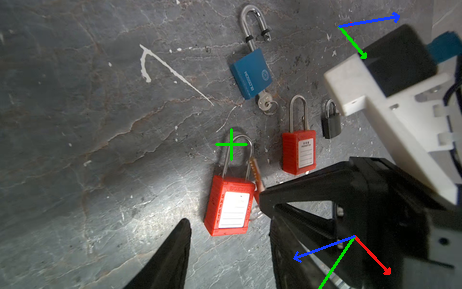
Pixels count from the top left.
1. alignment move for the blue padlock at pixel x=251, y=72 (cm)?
2.1 to the right, then 7.0 up
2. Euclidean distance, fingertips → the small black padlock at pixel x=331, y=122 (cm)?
21.1
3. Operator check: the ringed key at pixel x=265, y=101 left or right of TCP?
right
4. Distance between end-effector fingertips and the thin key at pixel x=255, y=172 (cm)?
8.0
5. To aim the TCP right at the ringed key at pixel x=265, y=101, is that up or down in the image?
up
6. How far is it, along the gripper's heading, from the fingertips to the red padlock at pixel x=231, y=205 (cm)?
4.4
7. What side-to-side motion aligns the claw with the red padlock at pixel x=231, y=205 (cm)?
0.2 to the right
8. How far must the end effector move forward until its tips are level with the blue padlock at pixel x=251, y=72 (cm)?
10.0
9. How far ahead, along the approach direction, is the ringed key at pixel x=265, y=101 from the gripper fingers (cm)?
10.7
